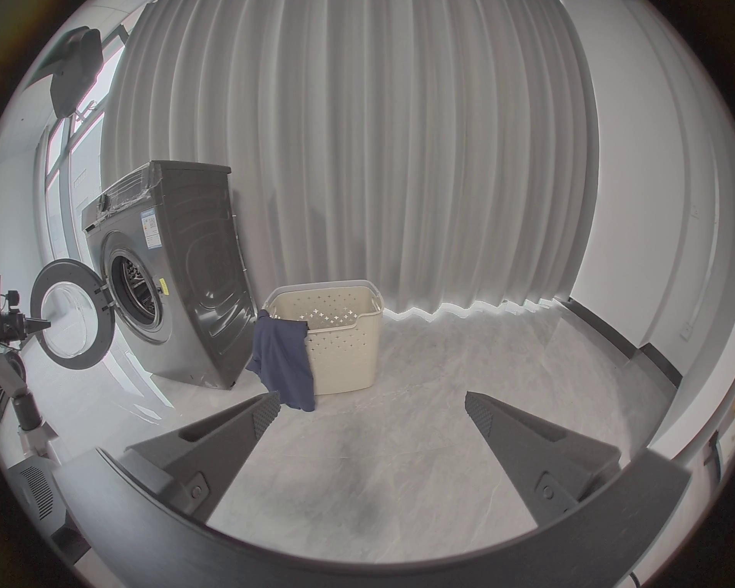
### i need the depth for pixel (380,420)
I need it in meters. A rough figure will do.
0.61

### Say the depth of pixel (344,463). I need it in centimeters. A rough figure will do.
48

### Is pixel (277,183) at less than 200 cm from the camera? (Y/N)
Y

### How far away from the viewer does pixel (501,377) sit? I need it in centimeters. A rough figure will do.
73

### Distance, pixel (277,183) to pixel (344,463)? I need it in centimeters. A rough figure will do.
111

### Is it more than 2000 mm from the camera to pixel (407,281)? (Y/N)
N

